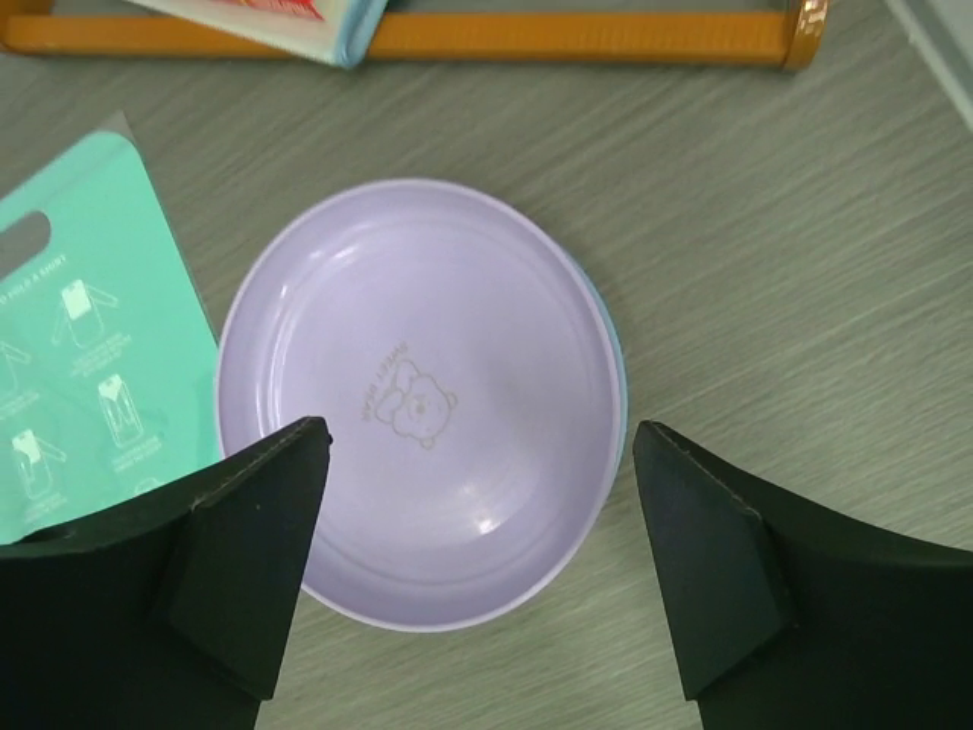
Moving straight along its axis, the tool tip reaches the level of the lilac plate at (x=414, y=315) after 12.0 centimetres.
Measured left/right from the fingertips, the lilac plate at (x=414, y=315) sits 3.4 centimetres to the left.
